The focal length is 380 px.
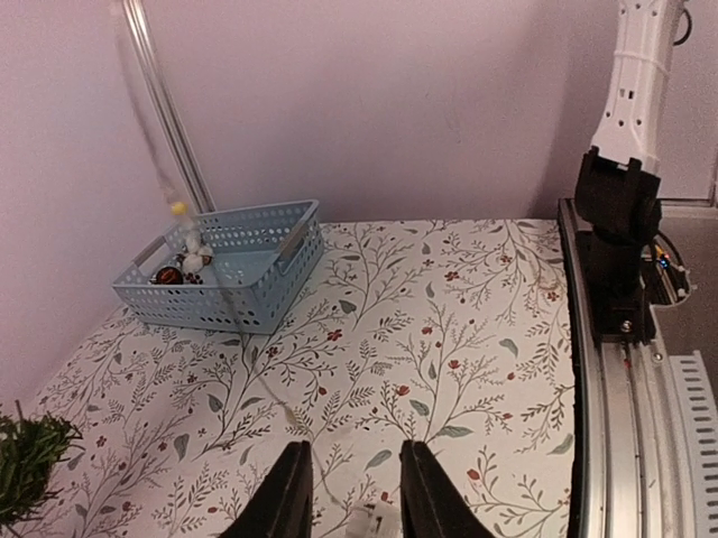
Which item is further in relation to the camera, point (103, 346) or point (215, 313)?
point (103, 346)

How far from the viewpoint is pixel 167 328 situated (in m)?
0.516

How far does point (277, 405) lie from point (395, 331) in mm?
149

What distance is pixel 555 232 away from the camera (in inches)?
19.32

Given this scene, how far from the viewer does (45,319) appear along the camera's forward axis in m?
0.497

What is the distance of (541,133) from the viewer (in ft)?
1.689

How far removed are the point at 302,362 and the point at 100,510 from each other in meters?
0.279

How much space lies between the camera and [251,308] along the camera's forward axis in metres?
0.427

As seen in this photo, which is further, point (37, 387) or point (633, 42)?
point (37, 387)

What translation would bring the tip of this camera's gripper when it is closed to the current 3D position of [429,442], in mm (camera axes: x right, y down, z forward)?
(61, 96, 196)

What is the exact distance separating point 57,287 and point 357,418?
0.559 m

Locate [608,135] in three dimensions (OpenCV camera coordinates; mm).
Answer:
(236, -120, 290)

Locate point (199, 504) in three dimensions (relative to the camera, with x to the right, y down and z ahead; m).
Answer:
(-0.139, 0.214, 0.274)

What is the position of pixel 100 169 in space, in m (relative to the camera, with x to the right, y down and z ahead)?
(-0.478, -0.177, 0.594)

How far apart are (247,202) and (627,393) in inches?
29.79

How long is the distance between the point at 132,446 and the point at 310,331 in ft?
0.821

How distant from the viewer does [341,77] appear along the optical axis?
0.573m

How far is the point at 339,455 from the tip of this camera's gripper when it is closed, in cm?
23.3

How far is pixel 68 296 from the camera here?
21.34 inches

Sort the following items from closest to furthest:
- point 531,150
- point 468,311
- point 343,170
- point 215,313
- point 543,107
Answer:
1. point 468,311
2. point 215,313
3. point 543,107
4. point 531,150
5. point 343,170

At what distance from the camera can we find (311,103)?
0.618 m

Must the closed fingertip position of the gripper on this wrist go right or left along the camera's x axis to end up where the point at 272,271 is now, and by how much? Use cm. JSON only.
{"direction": "left", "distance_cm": 9.8}

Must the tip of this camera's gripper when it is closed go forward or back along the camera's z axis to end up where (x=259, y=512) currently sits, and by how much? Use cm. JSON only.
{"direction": "back", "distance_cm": 3.4}

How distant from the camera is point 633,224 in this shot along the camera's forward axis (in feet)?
0.949

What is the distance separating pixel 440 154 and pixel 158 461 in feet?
1.900

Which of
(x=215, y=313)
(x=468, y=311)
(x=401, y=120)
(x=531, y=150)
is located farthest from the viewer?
(x=401, y=120)

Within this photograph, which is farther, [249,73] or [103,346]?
[249,73]
